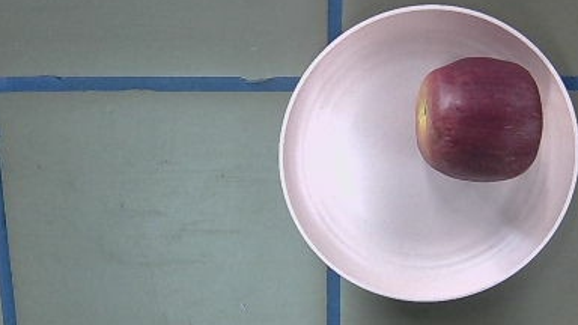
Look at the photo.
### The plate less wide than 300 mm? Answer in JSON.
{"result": true}

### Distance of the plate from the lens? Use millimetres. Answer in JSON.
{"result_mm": 492}

